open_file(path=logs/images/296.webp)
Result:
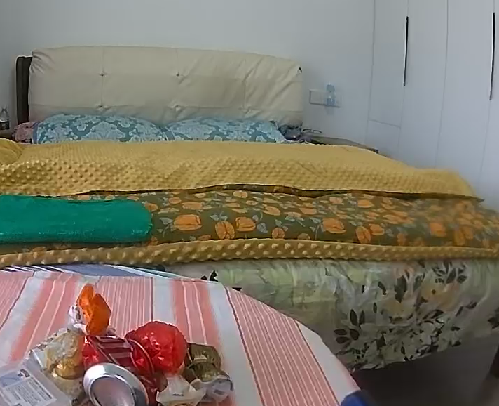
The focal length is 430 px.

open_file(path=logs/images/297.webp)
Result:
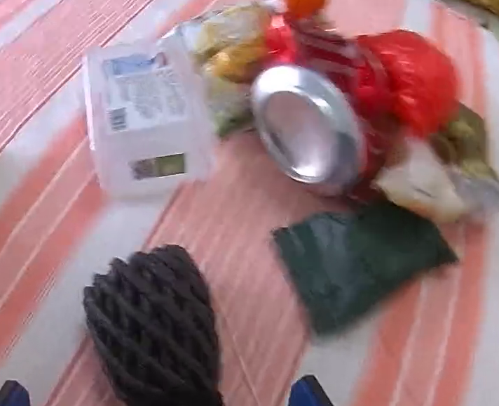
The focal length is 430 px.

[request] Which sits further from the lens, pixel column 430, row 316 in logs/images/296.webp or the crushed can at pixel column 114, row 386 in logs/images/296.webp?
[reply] Pixel column 430, row 316 in logs/images/296.webp.
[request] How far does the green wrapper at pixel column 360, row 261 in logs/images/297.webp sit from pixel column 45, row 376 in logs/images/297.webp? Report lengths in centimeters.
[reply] ~14 centimeters.
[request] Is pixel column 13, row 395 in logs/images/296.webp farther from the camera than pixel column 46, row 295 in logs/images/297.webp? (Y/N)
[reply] Y.
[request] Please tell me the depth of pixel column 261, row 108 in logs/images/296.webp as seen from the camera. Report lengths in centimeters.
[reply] ~263 centimeters.
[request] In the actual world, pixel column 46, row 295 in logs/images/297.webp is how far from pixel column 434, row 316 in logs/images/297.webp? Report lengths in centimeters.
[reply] ~18 centimeters.
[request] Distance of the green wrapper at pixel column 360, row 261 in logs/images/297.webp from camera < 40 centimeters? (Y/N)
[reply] Y.
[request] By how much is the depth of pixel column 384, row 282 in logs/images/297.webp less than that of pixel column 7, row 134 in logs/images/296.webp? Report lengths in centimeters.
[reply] 204 centimeters.
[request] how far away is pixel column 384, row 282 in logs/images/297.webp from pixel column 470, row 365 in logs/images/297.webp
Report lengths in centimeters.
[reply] ~6 centimeters.
